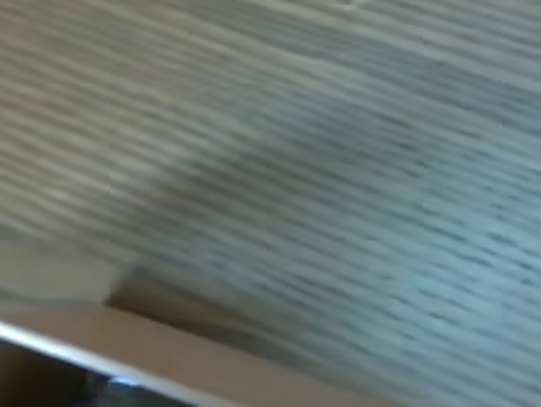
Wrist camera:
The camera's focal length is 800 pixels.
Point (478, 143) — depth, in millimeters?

241 mm.

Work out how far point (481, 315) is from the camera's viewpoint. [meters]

0.236 m.

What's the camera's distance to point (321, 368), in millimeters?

236 mm.

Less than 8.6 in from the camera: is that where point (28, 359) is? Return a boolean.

True

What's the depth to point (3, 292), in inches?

9.5 in.

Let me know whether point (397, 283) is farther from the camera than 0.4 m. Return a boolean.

False

